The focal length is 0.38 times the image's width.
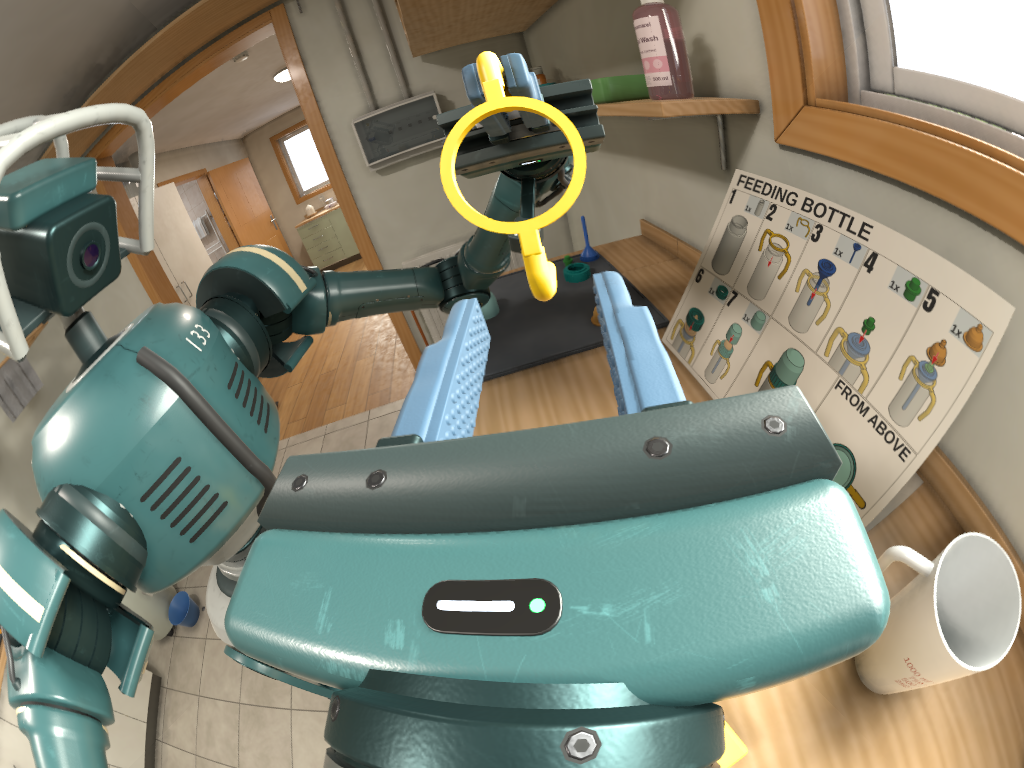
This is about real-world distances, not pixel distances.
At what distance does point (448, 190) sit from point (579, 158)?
5.5 cm

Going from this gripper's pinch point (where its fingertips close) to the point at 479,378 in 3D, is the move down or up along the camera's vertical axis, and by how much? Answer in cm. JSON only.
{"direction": "down", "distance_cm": 2.8}

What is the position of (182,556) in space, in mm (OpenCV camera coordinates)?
(-290, 152, 231)

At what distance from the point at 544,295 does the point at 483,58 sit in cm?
11.0

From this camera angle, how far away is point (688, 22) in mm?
402

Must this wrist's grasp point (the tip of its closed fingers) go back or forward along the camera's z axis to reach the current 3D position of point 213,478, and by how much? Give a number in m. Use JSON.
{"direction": "forward", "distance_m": 0.105}

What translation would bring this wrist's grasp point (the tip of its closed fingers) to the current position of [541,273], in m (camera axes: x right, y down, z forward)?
(0.002, -0.015, 0.005)

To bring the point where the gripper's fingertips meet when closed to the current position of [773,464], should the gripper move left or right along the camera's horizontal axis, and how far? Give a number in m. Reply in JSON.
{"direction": "right", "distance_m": 0.029}

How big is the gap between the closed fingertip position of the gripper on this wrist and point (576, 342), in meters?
0.508

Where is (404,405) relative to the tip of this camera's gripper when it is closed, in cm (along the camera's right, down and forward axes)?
(-4.1, 3.6, -4.4)

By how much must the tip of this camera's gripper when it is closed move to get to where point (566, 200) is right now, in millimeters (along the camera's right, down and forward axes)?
(11, -43, -8)

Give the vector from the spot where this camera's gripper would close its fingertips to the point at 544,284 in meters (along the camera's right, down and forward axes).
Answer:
(0.003, -0.011, 0.008)

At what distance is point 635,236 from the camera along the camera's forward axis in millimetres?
961

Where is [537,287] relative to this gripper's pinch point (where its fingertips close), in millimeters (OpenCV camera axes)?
(0, -10, 9)

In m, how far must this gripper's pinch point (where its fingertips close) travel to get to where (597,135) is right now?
0.159

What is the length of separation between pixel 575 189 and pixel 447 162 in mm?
54

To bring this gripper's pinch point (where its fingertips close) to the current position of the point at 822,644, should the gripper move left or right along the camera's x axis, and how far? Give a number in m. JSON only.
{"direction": "right", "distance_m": 0.026}

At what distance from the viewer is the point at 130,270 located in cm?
125.6

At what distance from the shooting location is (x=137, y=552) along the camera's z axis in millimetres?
190

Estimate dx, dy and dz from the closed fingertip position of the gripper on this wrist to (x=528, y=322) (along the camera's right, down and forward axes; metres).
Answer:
(0.021, -0.087, 0.583)
